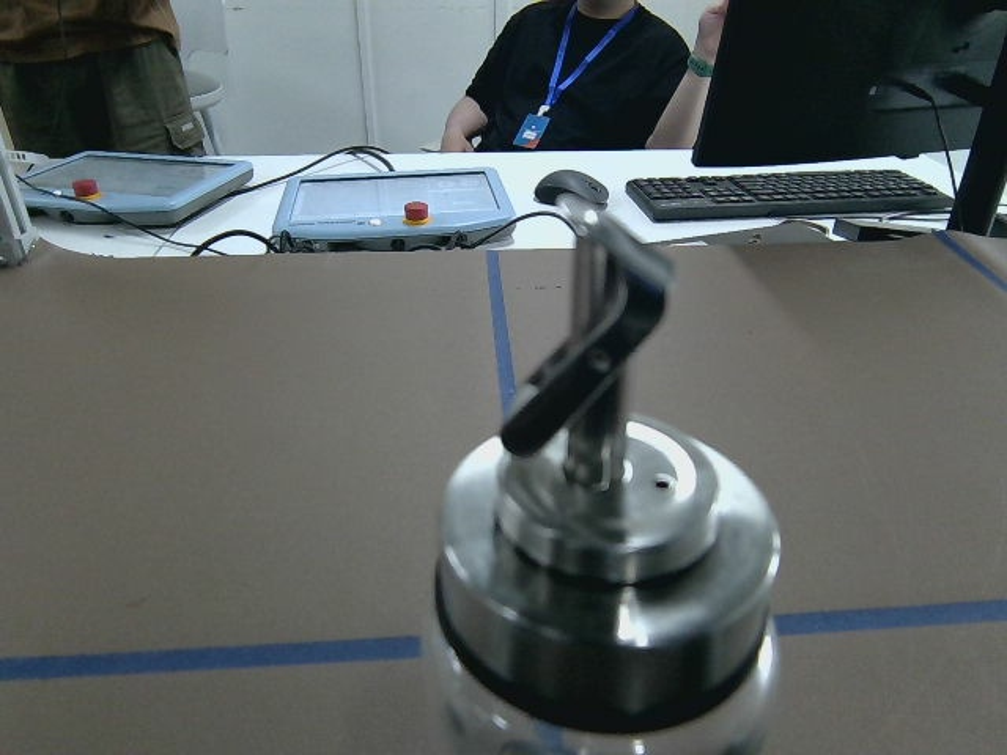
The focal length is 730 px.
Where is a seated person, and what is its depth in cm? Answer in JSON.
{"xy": [582, 79], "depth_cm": 161.5}
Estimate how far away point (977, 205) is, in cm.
72.4
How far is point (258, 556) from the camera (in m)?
0.324
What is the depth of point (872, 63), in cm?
69.7
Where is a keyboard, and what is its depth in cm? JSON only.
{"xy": [787, 192], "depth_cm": 102.4}
